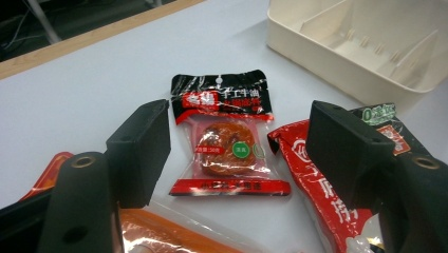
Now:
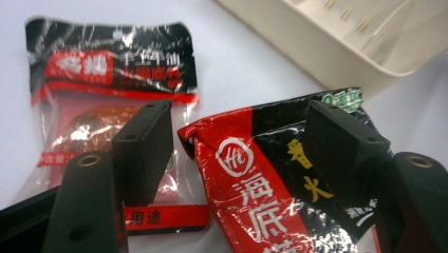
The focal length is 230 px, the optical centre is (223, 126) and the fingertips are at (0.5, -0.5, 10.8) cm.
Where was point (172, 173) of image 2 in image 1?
[264, 160]
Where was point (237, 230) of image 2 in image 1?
[312, 189]
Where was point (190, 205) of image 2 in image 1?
[277, 180]
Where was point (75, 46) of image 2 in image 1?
[195, 89]
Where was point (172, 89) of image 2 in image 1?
[255, 111]
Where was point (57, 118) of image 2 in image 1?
[195, 130]
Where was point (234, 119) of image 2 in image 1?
[301, 127]
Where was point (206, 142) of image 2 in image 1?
[286, 141]
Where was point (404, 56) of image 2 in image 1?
[434, 77]
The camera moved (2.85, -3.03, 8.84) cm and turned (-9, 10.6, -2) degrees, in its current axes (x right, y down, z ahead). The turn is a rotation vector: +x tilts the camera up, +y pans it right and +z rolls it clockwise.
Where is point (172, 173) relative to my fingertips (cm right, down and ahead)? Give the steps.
Match in image 1: (264, 160)
Lens distortion: small
With the camera's turn undone = (264, 160) rotated by (9, -10.6, 2) degrees = (220, 124)
Disparity in y = 124 - 173 = -49 px
Pixels from centre = 124 - 126 = -2 px
Depth = (focal length * move down - pixels from centre * move ahead) / disparity = (230 * (-3.03) - (-2) * 8.84) / (-49) = (-696.9 - (-17.68)) / (-49) = -679.22 / (-49) = 13.9 cm
Right of the camera = (x - centre x) * depth / focal length = (172 - 223) * 13.9 / 230 = -3.1 cm
Down from the camera = (y - centre y) * depth / focal length = (173 - 126) * 13.9 / 230 = 2.8 cm
From the fingertips = (right, down, depth) - fingertips = (-3.1, 2.8, 13.9) - (0.5, -0.5, 10.8) = (-3.6, 3.3, 3.1) cm
Would the fingertips close on that exact spot? no
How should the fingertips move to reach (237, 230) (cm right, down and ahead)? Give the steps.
Match in image 1: (312, 189)
Lens distortion: small
With the camera's turn undone = (312, 189) rotated by (9, -10.6, 2) degrees = (263, 151)
Disparity in y = 151 - 230 = -79 px
Pixels from centre = 151 - 126 = 25 px
Depth = (focal length * move down - pixels from centre * move ahead) / disparity = (230 * (-3.03) - 25 * 8.84) / (-79) = (-696.9 - 221) / (-79) = -917.9 / (-79) = 11.6 cm
Right of the camera = (x - centre x) * depth / focal length = (237 - 223) * 11.6 / 230 = 0.7 cm
Down from the camera = (y - centre y) * depth / focal length = (230 - 126) * 11.6 / 230 = 5.2 cm
From the fingertips = (right, down, depth) - fingertips = (0.7, 5.2, 11.6) - (0.5, -0.5, 10.8) = (0.2, 5.7, 0.8) cm
Would the fingertips close on that exact spot? no
